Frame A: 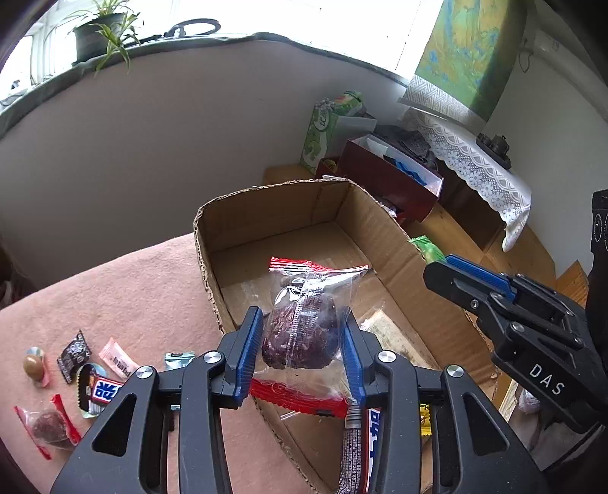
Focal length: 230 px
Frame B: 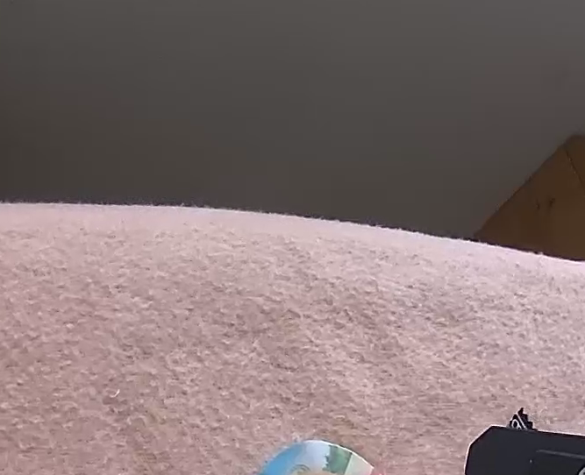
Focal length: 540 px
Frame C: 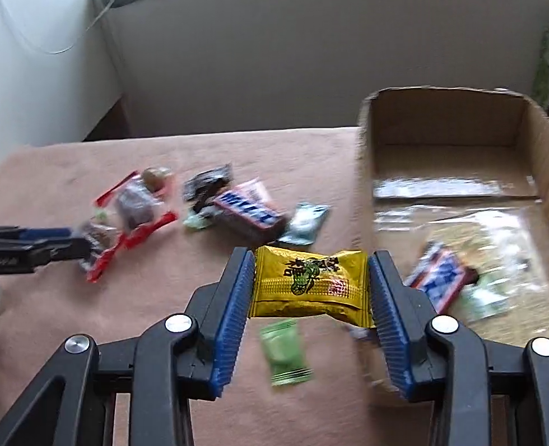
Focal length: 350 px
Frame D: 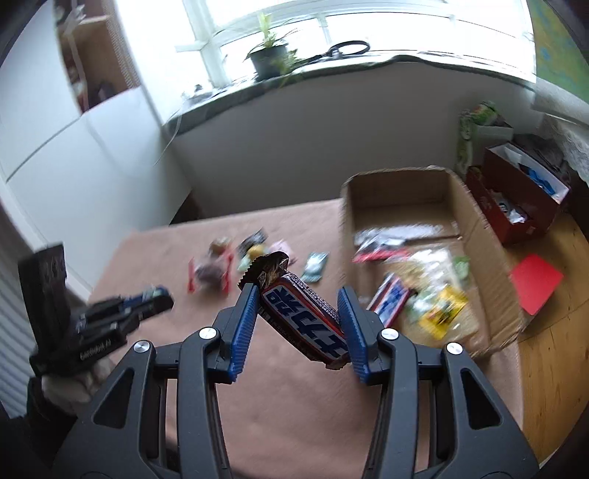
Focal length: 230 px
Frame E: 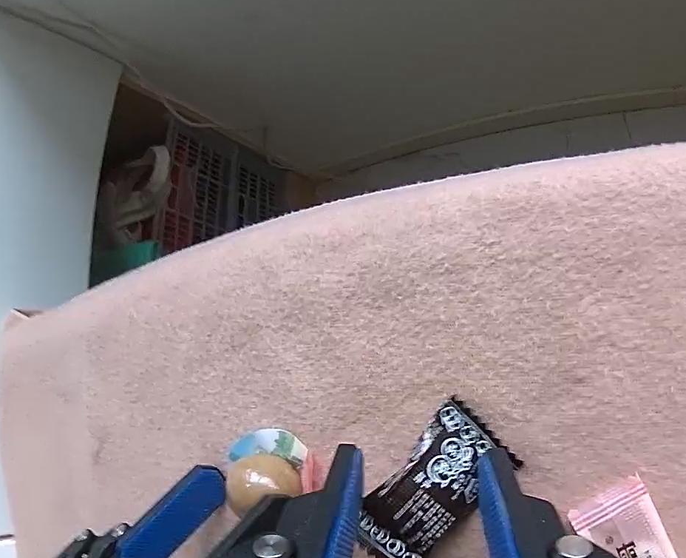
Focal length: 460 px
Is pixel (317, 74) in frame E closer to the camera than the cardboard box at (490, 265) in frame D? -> nope
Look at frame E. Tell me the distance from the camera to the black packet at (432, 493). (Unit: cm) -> 11.3
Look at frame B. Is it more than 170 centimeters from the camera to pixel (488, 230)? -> nope
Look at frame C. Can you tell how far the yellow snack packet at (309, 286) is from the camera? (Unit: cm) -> 11.4
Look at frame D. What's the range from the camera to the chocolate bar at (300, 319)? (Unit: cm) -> 11.3
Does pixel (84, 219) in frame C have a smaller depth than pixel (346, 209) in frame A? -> nope
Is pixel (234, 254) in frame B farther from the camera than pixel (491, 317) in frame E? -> yep
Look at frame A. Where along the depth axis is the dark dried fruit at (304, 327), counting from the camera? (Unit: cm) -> 9.3
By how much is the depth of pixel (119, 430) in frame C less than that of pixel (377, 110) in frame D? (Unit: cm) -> 45.6
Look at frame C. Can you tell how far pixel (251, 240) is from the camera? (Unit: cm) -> 28.1
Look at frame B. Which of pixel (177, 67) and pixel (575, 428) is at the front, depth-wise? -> pixel (575, 428)
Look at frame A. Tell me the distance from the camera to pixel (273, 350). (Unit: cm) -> 9.4
